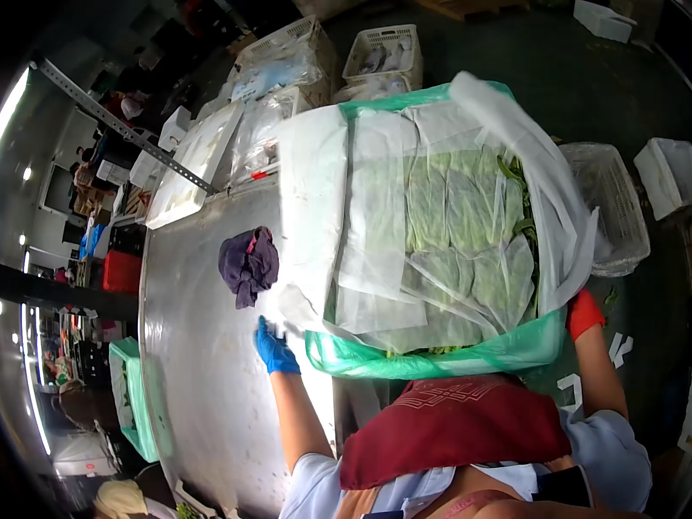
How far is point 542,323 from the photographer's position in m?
0.337

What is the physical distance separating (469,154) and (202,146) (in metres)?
1.005

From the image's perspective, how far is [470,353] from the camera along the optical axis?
1.314ft

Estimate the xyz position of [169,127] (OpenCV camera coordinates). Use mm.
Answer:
(-1854, -1320, 2017)

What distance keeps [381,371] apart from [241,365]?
17.88 inches

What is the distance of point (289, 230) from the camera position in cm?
59.8

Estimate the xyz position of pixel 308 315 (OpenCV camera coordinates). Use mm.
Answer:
(-71, 103, 483)

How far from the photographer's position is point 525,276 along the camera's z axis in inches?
14.18

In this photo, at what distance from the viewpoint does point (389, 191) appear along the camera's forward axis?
0.482 meters

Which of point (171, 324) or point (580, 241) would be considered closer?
point (580, 241)

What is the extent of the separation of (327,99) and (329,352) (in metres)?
1.239

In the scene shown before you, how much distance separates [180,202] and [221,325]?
47.1 cm

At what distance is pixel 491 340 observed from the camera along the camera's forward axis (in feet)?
1.260

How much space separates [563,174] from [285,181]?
600mm

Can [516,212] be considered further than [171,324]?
No

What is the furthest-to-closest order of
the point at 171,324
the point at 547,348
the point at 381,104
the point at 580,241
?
1. the point at 171,324
2. the point at 381,104
3. the point at 580,241
4. the point at 547,348

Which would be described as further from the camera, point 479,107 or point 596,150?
point 596,150

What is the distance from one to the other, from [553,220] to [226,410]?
0.996 metres

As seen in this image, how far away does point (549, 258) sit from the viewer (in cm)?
35.6

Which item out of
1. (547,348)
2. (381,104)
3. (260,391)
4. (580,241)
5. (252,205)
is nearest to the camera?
(547,348)

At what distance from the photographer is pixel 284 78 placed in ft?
3.260

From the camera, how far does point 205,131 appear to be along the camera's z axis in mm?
963

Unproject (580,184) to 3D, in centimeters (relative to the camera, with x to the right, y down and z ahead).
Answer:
(128.5, -42.9, 99.5)
